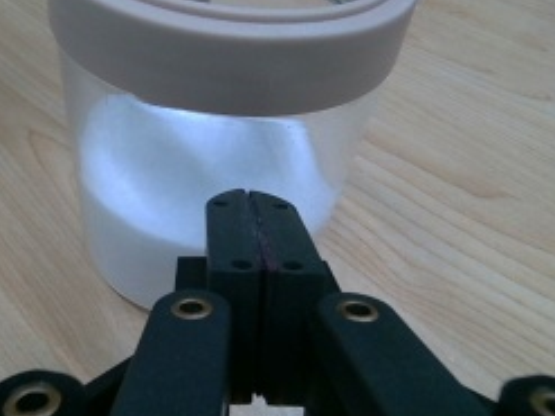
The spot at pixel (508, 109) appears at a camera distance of 0.26 metres.
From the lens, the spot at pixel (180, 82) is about 0.08 metres away.
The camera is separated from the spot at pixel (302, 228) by 0.10 metres.
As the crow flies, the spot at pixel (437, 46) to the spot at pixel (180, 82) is 0.25 metres.
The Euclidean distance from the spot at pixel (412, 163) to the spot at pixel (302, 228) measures 0.13 metres.
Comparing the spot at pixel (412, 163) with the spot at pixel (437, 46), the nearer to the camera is the spot at pixel (412, 163).
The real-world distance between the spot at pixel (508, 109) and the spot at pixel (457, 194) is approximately 0.08 metres.
